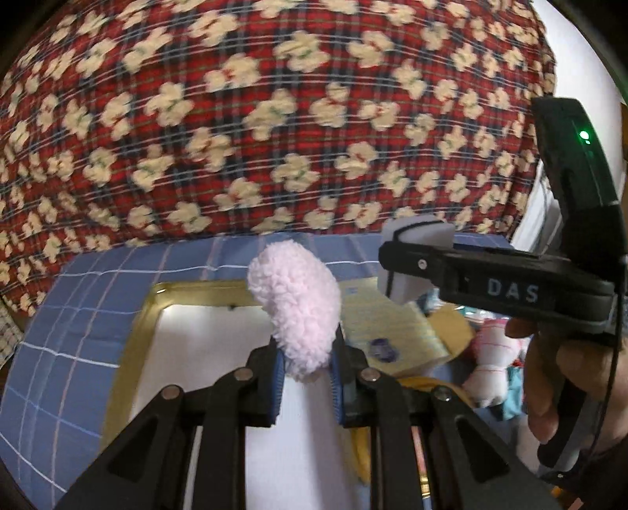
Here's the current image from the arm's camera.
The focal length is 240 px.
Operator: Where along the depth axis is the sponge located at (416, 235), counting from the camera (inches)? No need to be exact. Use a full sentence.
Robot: The distance between the lens and the sponge located at (416, 235) is 6 inches.
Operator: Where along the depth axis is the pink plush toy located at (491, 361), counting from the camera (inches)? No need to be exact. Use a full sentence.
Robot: The distance between the lens and the pink plush toy located at (491, 361) is 7 inches.
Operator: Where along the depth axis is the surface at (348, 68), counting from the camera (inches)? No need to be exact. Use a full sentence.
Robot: The distance between the lens and the surface at (348, 68) is 10 inches.
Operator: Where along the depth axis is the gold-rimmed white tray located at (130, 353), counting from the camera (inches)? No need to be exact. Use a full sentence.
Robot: The distance between the lens and the gold-rimmed white tray located at (130, 353) is 7 inches.
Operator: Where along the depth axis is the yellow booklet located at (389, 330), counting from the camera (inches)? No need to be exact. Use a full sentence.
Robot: The distance between the lens and the yellow booklet located at (389, 330) is 9 inches.
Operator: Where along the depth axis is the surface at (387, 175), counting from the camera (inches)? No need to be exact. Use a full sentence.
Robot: The distance between the lens and the surface at (387, 175) is 17 inches.
